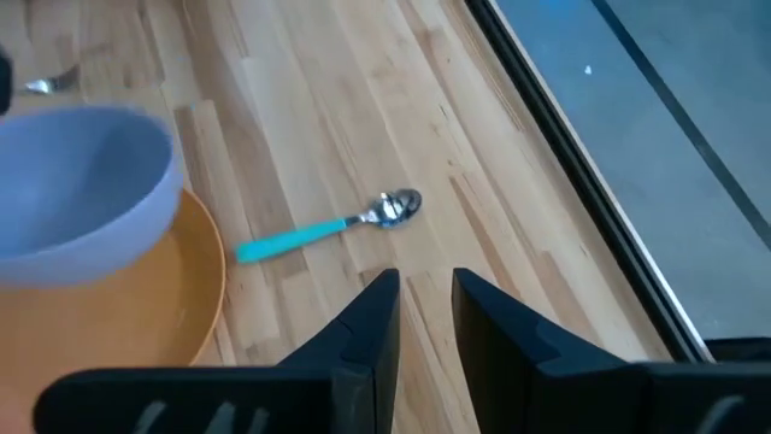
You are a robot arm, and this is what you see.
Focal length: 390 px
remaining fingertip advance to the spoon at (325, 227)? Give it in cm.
The spoon at (325, 227) is 28.0 cm ahead.
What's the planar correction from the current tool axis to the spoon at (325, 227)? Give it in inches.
It's 3.2 in left and 3.8 in down in the gripper's frame.
